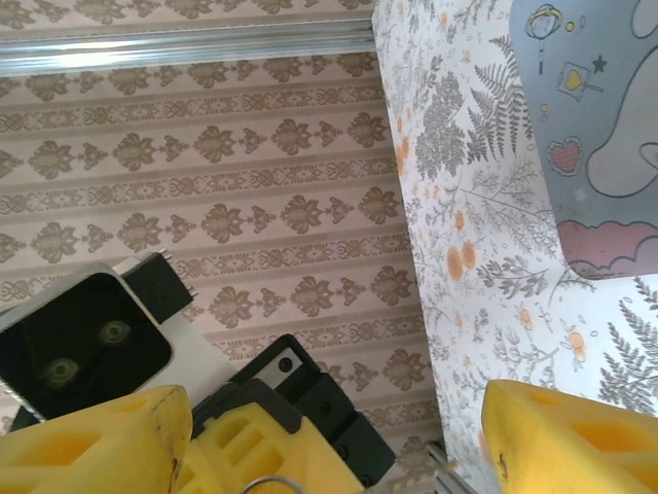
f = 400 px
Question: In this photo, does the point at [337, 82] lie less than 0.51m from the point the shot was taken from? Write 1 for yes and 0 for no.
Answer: 0

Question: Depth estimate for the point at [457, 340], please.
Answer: 0.482m

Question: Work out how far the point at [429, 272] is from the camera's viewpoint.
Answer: 0.550m

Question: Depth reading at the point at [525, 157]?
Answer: 0.305m

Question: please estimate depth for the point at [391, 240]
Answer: 0.703m

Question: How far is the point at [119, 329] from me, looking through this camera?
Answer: 0.131m

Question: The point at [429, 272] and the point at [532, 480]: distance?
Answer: 0.487m

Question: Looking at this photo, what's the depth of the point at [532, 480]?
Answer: 0.073m

